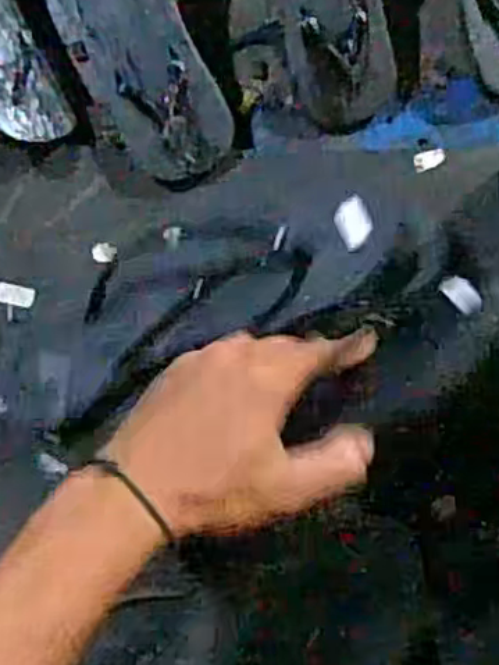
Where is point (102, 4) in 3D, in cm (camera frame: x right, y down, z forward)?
(-9.1, -20.3, 53.6)

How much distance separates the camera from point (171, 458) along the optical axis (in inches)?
15.91

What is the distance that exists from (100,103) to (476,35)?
23.5 centimetres

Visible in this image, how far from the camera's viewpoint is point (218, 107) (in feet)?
1.773

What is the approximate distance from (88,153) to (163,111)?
0.055 meters

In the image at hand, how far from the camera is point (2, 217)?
0.554 metres

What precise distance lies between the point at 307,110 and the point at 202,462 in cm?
24.2

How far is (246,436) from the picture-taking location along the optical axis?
416 millimetres

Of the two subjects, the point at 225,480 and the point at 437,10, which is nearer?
the point at 225,480

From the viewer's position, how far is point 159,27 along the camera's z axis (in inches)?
20.96

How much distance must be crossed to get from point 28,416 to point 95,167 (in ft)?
0.518

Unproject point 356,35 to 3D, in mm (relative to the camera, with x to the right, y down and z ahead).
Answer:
(66, -184, 533)

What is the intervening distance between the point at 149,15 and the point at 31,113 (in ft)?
0.307

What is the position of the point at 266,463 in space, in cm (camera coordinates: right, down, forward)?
(0.8, 5.9, 41.0)

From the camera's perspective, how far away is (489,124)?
1.746ft

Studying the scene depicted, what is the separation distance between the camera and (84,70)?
1.775 feet

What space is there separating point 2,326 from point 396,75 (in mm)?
290

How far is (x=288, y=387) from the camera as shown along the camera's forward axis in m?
0.433

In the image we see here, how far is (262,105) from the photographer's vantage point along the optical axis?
0.543 meters
